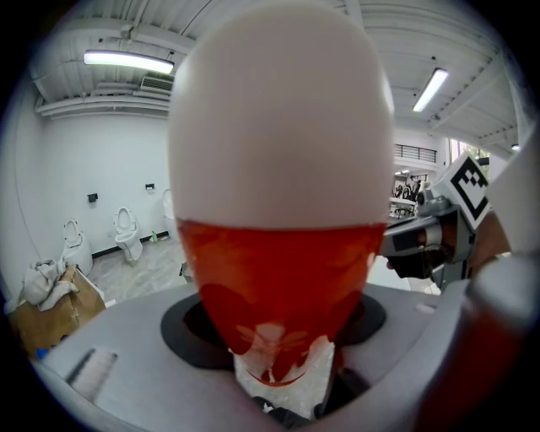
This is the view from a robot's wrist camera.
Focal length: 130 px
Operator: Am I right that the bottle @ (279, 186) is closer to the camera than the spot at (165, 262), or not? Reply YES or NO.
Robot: YES.
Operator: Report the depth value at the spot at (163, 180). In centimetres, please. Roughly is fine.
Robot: 202
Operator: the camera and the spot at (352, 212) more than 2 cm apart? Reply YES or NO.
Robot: YES.
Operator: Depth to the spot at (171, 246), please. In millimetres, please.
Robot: 1803
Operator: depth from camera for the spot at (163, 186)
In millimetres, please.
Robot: 2043
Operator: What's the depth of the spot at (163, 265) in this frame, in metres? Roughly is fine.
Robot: 1.33
